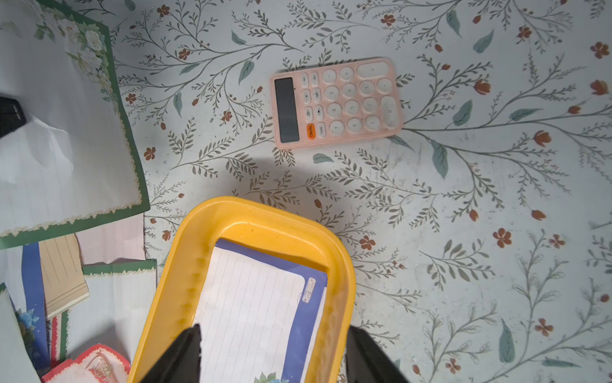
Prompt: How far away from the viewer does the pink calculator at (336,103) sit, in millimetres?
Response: about 298 mm

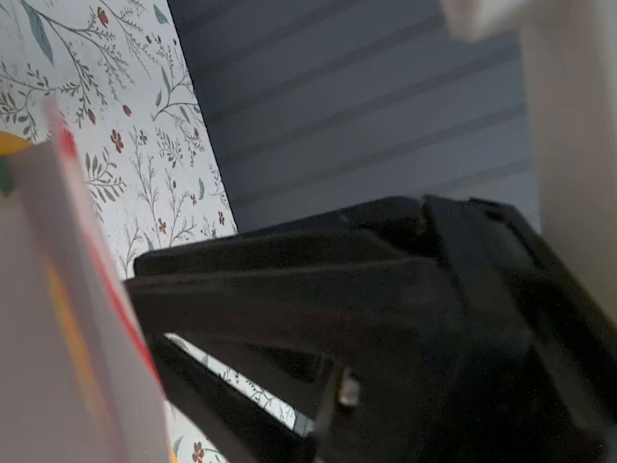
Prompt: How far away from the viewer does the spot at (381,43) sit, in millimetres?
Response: about 599 mm

